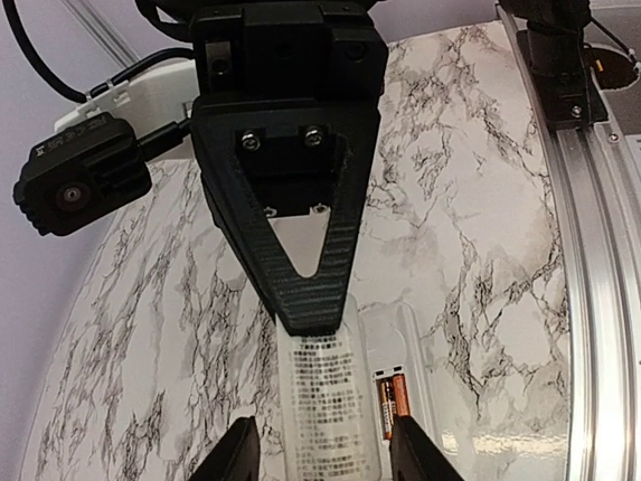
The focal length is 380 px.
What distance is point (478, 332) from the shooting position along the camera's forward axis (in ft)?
0.86

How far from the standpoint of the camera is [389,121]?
437 mm

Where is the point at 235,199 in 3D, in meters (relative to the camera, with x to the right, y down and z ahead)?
(-0.026, -0.012, 0.112)

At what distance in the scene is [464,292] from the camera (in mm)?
284

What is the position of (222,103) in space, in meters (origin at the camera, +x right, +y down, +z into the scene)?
(-0.034, -0.047, 0.122)

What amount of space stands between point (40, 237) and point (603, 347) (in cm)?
78.1

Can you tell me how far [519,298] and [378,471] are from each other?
22.4 centimetres

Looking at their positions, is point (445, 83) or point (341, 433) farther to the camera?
point (445, 83)

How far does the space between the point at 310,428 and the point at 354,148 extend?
0.281 feet

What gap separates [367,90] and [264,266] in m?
0.07

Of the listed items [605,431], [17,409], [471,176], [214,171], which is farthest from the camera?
[17,409]

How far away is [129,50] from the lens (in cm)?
69.6

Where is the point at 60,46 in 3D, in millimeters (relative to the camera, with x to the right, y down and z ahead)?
(-527, -393, 573)

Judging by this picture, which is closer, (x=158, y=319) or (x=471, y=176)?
(x=471, y=176)

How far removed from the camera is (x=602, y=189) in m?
0.26

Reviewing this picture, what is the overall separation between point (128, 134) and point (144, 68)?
0.098 ft

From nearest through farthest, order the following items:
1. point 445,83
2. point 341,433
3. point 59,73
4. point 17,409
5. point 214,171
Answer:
1. point 341,433
2. point 214,171
3. point 445,83
4. point 17,409
5. point 59,73

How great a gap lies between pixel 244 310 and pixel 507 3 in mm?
415

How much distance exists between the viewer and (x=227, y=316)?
0.39m

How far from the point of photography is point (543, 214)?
0.28m

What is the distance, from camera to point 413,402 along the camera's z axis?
0.24 metres

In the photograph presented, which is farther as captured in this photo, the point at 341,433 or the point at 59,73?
the point at 59,73

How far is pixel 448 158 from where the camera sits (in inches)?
14.36
